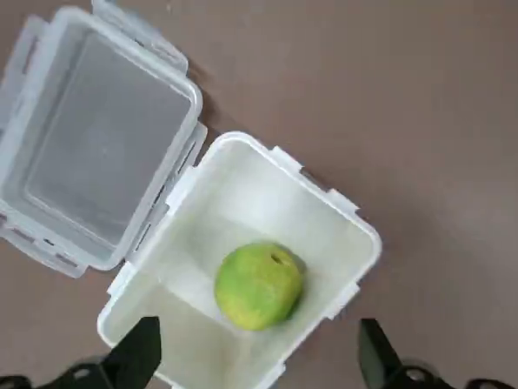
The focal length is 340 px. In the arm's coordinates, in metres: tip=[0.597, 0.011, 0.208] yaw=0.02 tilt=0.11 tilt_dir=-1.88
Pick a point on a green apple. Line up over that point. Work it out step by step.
Green apple: pixel (259, 278)
Spot straight below the gripper: (282, 216)
Gap right in the picture ≈ -0.016 m
Gap up in the picture ≈ -0.035 m
Picture right, in the arm's axes = (cos(yaw), sin(yaw)) = (cos(0.02), sin(0.02)) = (1.000, 0.020)
Picture up, in the arm's axes = (-sin(yaw), cos(yaw)) = (-0.020, 1.000)
Move = gap right × picture right + gap up × picture up = -0.016 × (1.000, 0.020) + (-0.035) × (-0.020, 1.000) = (-0.015, -0.035) m
Target = tip + move = (0.597, 0.011) + (-0.015, -0.035) = (0.582, -0.024) m
Length of the move = √((-0.015)² + (-0.035)²) = 0.038 m
Already lined up (within 0.02 m)? 0.038 ≥ 0.02, so no
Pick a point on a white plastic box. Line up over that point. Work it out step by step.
White plastic box: pixel (101, 186)
Spot straight below the gripper: (282, 216)
Gap right in the picture ≈ -0.195 m
Gap up in the picture ≈ 0.031 m
Picture right, in the arm's axes = (cos(yaw), sin(yaw)) = (cos(0.02), sin(0.02)) = (1.000, 0.020)
Picture up, in the arm's axes = (-sin(yaw), cos(yaw)) = (-0.020, 1.000)
Move = gap right × picture right + gap up × picture up = -0.195 × (1.000, 0.020) + 0.031 × (-0.020, 1.000) = (-0.196, 0.027) m
Target = tip + move = (0.597, 0.011) + (-0.196, 0.027) = (0.401, 0.038) m
Length of the move = √((-0.196)² + 0.027²) = 0.198 m
Already lined up (within 0.02 m)? 0.198 ≥ 0.02, so no
